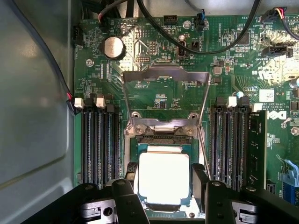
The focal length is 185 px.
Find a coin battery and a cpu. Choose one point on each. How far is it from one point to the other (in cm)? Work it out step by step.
Coin battery: at (113, 47), depth ≈ 17.5 cm
Cpu: at (164, 176), depth ≈ 14.2 cm
Offset in the image plane ≈ 12.1 cm
Depth offset = 17.5 - 14.2 = 3.3 cm
Straight-line distance = √(offset in the image plane² + depth offset²) = √(12.1² + 3.3²) = 12.5 cm
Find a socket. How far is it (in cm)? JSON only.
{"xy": [161, 127], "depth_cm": 17.1}
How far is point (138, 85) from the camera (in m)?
0.178
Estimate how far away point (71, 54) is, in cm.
17.9
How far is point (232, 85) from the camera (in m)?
0.171
